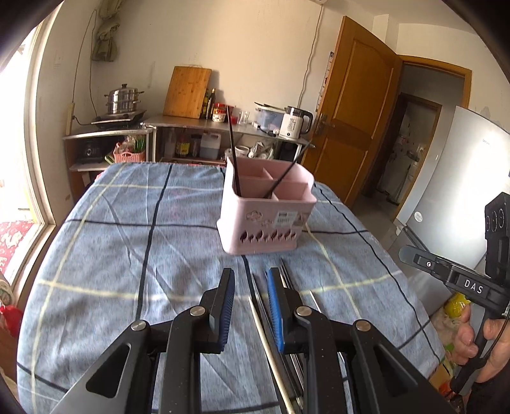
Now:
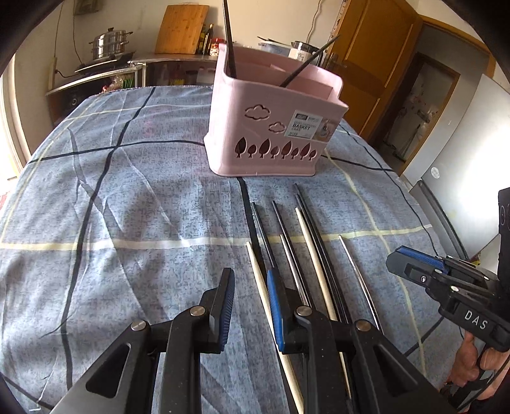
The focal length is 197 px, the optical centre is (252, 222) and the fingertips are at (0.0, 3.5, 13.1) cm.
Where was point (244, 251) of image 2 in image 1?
[247, 303]
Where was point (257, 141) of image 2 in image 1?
[254, 232]
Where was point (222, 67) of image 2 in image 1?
[230, 184]
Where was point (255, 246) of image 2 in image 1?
[253, 300]
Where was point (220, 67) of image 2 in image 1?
[228, 182]
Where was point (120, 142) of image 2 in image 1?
[154, 221]
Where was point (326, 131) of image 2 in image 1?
[301, 219]
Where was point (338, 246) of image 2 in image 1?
[309, 298]
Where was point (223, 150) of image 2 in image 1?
[232, 239]
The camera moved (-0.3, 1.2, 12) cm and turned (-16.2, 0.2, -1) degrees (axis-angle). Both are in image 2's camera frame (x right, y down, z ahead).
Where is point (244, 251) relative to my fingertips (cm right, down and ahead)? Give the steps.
Match in image 1: (247, 303)
Lens distortion: small
Corrected for the turn = (247, 303) rotated by (16.2, -0.2, 1) degrees = (246, 243)
Parallax in y = 243 - 251 = -8 px, too small to triangulate
Depth ≈ 16.4 cm
Right of the camera = (x - centre x) × depth / focal length = (244 - 252) × 16.4 / 197 = -0.7 cm
Down from the camera = (y - centre y) × depth / focal length = (251 - 222) × 16.4 / 197 = 2.4 cm
From the fingertips = (right, down, depth) - fingertips = (-0.7, 2.4, 16.4) - (0.0, 3.5, 13.1) = (-0.7, -1.1, 3.3) cm
Between the fingers? no
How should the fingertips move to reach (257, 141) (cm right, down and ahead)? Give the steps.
Match in image 1: (254, 232)
Lens distortion: too large to triangulate
Depth ≈ 19.7 cm
Right of the camera ≈ 0.5 cm
Down from the camera ≈ -8.7 cm
From the fingertips = (right, down, depth) - fingertips = (0.5, -8.7, 19.7) - (0.0, 3.5, 13.1) = (0.5, -12.2, 6.6) cm
Between the fingers? no
